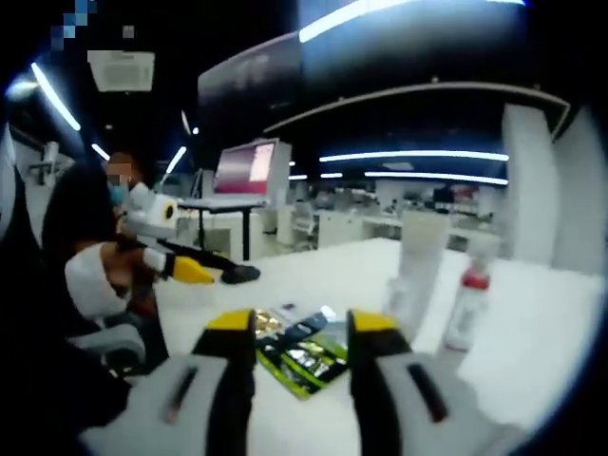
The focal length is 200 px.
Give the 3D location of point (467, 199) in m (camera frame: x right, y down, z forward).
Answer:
(4.355, -0.688, 3.867)

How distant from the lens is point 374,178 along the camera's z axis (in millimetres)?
4945

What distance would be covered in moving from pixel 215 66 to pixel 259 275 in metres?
0.994

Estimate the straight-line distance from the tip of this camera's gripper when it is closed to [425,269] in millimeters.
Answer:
130

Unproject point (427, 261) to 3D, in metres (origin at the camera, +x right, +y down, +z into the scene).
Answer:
(0.132, 0.039, 0.178)

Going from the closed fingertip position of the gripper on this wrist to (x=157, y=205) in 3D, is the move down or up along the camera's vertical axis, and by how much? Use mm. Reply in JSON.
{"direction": "up", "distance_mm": 84}

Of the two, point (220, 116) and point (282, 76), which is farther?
point (220, 116)

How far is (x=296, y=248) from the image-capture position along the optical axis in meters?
3.869

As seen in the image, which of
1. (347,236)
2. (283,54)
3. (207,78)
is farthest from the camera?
(347,236)

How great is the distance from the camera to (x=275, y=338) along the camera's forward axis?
25.0 cm

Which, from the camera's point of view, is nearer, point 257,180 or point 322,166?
point 257,180

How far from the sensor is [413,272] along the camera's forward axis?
18.9 centimetres

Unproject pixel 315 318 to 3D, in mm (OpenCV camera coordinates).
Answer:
(23, 158, 310)

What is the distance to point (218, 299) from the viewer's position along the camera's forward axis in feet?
1.133

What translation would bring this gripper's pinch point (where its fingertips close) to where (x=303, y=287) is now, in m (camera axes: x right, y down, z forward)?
(-0.009, 0.090, 0.320)

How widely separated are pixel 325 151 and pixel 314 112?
1.849 metres

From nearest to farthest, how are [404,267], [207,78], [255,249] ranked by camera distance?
[404,267] < [207,78] < [255,249]

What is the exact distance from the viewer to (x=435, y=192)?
13.876 feet

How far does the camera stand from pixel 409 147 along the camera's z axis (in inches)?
162.47

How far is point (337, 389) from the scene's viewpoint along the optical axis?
0.521ft

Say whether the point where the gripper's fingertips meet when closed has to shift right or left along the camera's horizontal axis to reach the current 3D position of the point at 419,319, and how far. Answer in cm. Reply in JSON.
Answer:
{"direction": "right", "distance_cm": 12.9}

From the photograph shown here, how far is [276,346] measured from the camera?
0.761 feet

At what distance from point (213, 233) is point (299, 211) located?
2034 millimetres

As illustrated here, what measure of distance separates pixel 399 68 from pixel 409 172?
3317mm

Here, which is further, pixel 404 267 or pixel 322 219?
pixel 322 219

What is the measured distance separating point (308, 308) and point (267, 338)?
119 mm

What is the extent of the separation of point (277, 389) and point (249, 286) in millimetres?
287
